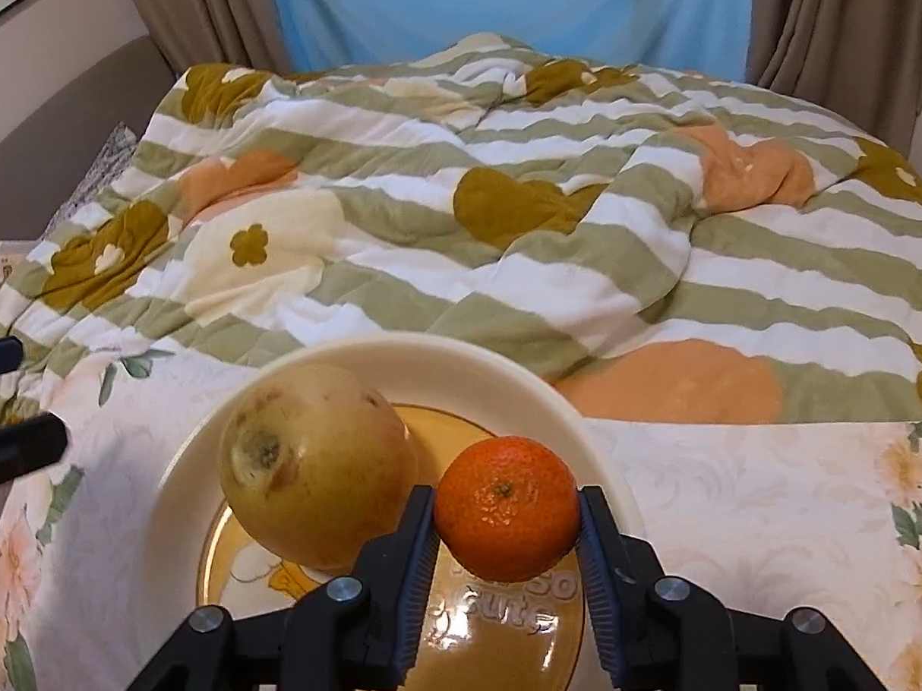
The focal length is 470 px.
The camera is separated from the pear at column 319, row 462 by 127 mm.
Side to side, the width of the orange at column 509, row 496 is about 33 mm.
